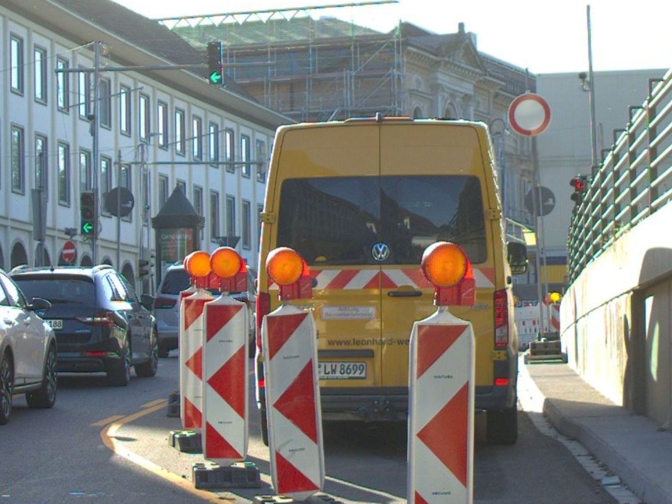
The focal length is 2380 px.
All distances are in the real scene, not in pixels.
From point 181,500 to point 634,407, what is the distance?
7.57 m

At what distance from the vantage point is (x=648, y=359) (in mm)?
20224

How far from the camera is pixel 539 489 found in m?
15.3

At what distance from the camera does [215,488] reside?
601 inches

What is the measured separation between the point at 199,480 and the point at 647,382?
5.74 meters

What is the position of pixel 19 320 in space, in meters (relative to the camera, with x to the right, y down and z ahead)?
(-2.83, 0.60, 21.21)

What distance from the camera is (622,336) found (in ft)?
77.8

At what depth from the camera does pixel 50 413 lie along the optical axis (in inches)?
897

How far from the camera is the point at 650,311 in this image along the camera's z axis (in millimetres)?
20000

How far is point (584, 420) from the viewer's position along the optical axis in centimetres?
1987

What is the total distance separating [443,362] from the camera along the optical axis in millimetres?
10873

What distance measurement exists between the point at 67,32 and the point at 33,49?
3842mm

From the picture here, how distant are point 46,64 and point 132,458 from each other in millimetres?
60878

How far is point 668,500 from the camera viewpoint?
1416 centimetres

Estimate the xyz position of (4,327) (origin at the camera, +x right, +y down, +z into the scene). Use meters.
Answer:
(-2.91, 0.66, 20.78)

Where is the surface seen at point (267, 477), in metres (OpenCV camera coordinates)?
(-0.45, 1.46, 15.50)
